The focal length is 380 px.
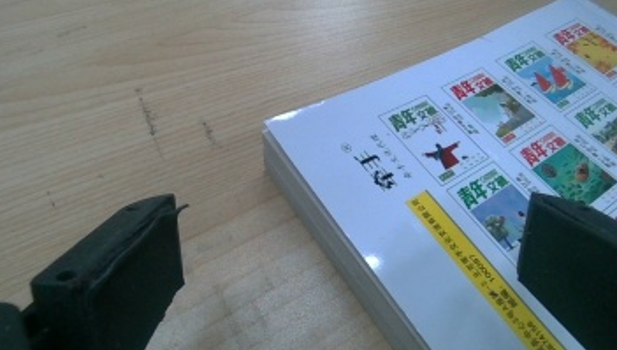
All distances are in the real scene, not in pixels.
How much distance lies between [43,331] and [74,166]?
4.40 inches

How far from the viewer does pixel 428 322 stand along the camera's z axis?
101 millimetres

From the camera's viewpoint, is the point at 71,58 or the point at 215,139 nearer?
the point at 215,139

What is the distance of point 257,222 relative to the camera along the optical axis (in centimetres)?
14.0

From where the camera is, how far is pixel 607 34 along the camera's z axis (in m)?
0.179

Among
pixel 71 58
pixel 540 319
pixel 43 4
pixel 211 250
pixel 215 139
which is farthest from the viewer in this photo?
pixel 43 4

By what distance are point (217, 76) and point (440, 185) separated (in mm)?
112

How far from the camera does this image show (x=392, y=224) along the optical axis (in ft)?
0.384

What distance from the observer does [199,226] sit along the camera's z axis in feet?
0.452

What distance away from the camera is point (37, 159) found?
0.151 m

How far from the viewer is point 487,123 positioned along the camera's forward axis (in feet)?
0.476

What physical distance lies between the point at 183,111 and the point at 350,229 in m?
0.096

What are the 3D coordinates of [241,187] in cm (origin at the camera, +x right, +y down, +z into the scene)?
(-2.6, 0.5, 14.7)

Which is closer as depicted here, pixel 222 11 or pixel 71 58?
pixel 71 58

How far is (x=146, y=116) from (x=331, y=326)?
0.378 feet

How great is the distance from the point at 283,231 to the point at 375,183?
0.038 meters

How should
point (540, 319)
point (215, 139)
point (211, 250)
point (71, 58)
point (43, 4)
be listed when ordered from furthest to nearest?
point (43, 4) → point (71, 58) → point (215, 139) → point (211, 250) → point (540, 319)

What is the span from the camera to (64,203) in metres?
0.141

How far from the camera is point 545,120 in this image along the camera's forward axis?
0.148m

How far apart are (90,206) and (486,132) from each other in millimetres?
150

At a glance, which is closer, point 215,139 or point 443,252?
point 443,252

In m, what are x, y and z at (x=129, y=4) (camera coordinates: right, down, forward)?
(-0.096, -0.091, 0.206)

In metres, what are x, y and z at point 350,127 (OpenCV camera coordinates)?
(0.015, -0.017, 0.137)
